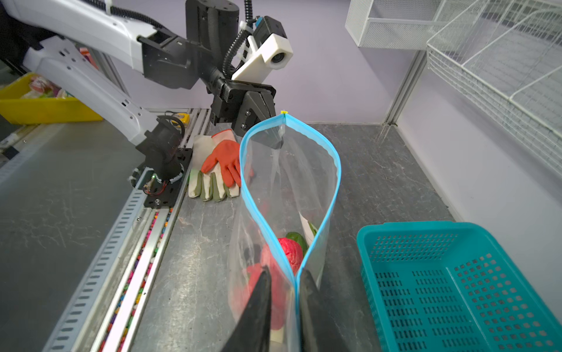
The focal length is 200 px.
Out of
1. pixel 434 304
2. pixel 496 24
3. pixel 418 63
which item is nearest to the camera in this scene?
pixel 434 304

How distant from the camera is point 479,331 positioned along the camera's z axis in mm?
357

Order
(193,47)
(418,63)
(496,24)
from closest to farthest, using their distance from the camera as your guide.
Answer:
(193,47) → (496,24) → (418,63)

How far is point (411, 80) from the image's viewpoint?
2.297ft

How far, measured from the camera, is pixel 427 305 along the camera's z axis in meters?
0.38

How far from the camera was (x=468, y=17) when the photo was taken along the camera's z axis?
464 mm

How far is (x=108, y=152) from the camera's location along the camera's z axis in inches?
23.54

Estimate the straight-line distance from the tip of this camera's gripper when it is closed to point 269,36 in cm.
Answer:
24.8

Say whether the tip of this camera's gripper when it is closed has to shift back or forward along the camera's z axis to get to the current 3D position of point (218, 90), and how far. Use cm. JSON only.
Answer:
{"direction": "forward", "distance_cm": 17.4}

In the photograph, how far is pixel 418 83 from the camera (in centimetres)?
69.4

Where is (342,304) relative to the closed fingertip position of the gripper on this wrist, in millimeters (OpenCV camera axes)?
(112, 190, 283)

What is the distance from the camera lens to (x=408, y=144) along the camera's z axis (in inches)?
27.66

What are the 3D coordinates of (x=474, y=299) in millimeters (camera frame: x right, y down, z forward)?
(362, 232, 375)

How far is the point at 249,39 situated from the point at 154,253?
43.9cm

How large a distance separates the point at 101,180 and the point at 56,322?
0.31 meters

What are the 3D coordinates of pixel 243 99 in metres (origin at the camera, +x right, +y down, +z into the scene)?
(-0.057, -0.092, 0.278)

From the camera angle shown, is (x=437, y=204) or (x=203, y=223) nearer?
(x=203, y=223)

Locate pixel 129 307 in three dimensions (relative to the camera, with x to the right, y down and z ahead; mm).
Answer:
(-282, 235, 360)

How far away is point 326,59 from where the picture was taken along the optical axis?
66.5cm

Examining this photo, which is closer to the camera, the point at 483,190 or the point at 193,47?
the point at 193,47

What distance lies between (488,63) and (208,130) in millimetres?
786

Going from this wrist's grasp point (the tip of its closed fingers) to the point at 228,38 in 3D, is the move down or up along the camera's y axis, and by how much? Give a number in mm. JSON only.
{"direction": "up", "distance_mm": 234}

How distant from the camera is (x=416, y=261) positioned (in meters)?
0.42

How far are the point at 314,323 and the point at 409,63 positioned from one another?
845 millimetres

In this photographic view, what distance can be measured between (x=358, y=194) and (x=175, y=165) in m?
0.50

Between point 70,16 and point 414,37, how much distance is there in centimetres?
65.3

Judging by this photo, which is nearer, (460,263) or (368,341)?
(368,341)
